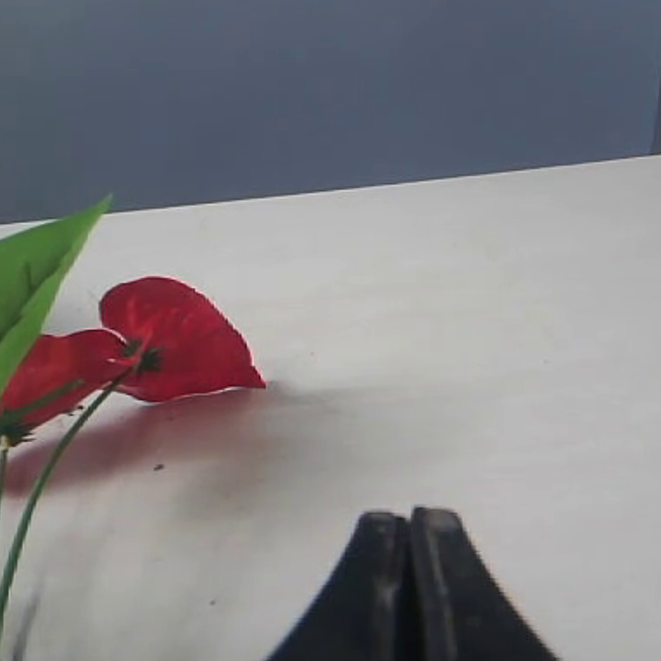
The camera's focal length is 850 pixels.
[request] Determine the axial distance between the fingertips and the red flower located at column 183, row 352. (Unit: millimeters) Return JSON.
[reply] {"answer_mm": 285}
[request] How far is the red flower located at column 183, row 352 displaced sideways from the gripper fingers (millimeters)? Return JSON. Positive means left.
[reply] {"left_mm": 108}
